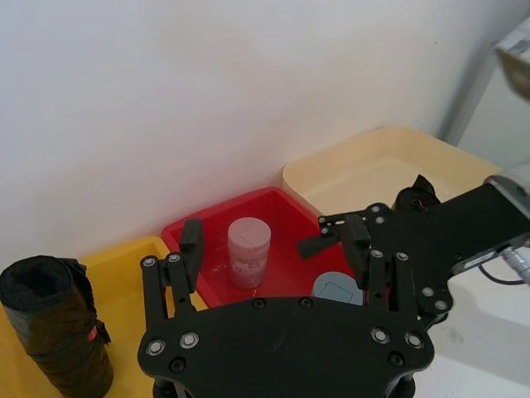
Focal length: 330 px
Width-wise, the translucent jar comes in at 0.05 m.
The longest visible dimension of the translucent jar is 0.09 m.
